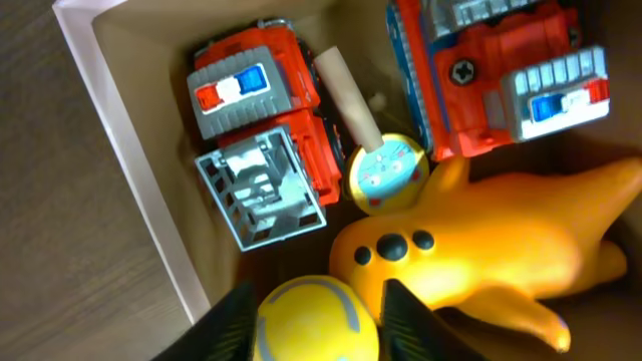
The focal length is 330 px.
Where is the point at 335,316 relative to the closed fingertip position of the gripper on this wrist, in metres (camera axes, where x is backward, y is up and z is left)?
(-0.032, -0.019, -0.006)

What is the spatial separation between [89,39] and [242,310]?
99mm

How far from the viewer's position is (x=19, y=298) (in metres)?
0.251

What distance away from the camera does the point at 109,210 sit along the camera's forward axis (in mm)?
228

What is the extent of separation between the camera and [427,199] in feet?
0.557

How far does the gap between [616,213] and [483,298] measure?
0.071 meters

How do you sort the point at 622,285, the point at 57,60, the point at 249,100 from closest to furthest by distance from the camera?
the point at 249,100 → the point at 622,285 → the point at 57,60

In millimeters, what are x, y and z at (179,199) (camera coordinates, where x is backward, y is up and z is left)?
(-126, -7, 56)

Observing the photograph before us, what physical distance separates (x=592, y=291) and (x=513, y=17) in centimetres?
13.2

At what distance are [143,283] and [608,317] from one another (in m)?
0.276

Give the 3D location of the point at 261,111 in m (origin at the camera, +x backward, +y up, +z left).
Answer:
(-0.134, 0.029, 0.025)

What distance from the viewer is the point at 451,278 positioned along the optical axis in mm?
143

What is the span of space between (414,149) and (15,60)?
0.262m

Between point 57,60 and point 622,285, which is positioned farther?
point 57,60

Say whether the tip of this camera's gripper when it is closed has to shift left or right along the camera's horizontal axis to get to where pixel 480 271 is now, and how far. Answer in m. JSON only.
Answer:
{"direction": "right", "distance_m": 0.071}

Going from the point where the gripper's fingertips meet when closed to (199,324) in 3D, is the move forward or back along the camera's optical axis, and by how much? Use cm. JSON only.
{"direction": "back", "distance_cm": 2.8}

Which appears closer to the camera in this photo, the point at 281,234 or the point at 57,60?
the point at 281,234

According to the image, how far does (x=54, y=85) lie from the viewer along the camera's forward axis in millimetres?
212

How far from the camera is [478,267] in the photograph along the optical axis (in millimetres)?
144

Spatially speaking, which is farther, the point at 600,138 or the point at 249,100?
the point at 600,138

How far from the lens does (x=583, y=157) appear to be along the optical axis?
170 mm

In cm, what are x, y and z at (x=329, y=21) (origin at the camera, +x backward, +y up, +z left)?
(-18.6, 9.2, -0.4)

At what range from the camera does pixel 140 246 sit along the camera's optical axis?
0.762ft

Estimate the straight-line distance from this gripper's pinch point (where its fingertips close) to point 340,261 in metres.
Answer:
0.059

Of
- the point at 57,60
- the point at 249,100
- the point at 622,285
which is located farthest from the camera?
the point at 57,60

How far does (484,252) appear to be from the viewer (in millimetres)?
144

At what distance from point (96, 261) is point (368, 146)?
215 mm
